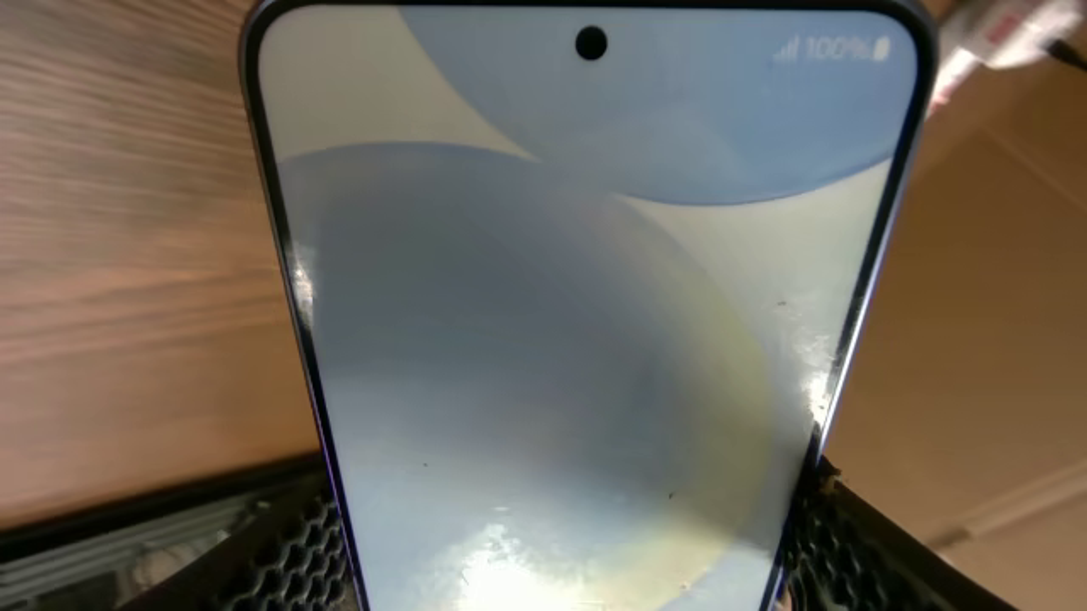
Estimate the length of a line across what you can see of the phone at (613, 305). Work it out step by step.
Actual size ≈ 7.4 cm
Opposite edges: (291, 305), (865, 305)
Size in pixels = 865 − 291 = 574 px
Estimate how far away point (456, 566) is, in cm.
9.1
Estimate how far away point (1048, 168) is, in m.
0.724
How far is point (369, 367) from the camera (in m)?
0.074
